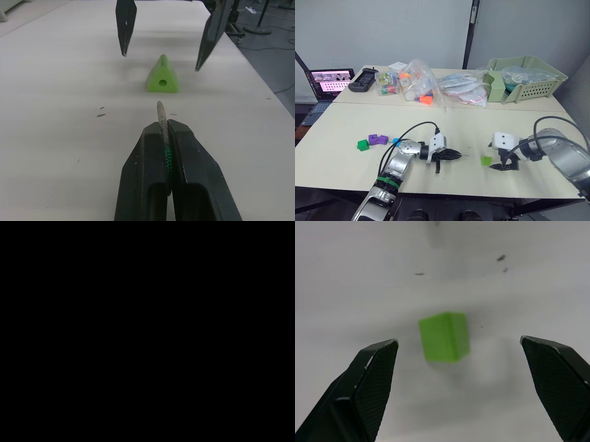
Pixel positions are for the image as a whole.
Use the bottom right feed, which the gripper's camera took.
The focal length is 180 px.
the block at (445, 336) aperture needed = 3.3 centimeters.
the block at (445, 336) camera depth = 12.4 centimeters.
